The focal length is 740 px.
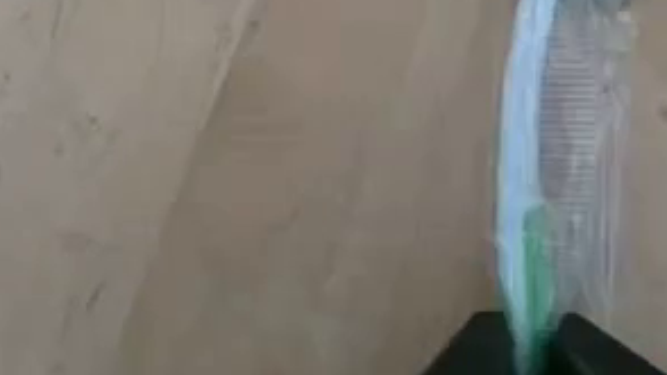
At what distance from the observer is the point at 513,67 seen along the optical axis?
11.3 centimetres

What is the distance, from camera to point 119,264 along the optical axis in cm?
11.7

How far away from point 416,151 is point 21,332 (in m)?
0.065

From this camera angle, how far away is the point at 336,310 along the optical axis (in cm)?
11.1

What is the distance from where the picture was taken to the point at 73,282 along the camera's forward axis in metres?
0.118

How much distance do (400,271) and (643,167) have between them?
0.133 ft

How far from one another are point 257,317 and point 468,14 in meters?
0.057

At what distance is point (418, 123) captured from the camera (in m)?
0.114

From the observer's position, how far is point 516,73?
11.3cm

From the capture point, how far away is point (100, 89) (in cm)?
12.2

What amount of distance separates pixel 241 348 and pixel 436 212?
0.117 ft

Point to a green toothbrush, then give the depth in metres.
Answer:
(568, 53), 0.112 metres

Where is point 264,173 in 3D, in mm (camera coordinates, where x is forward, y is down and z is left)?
(116, -2, 10)

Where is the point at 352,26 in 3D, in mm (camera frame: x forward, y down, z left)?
(118, -25, -3)

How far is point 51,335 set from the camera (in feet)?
0.384
